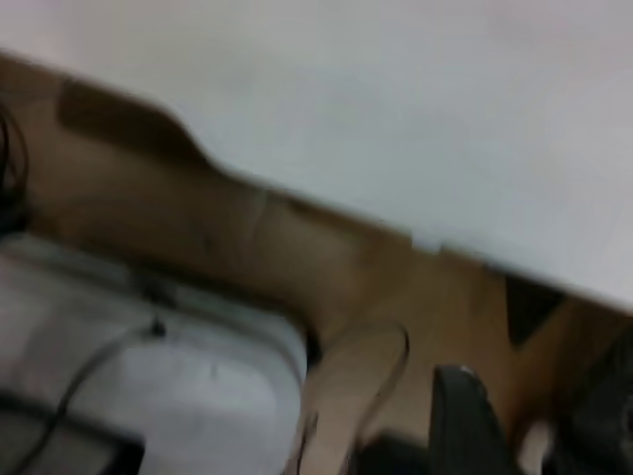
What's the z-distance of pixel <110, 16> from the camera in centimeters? 41.2 cm
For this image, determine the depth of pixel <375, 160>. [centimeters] 41.3 cm
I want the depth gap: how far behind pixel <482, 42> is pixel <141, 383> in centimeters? 29.5 cm
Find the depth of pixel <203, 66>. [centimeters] 41.3 cm
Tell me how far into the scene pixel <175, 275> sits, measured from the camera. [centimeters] 83.9 cm
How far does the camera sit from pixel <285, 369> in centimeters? 70.3 cm
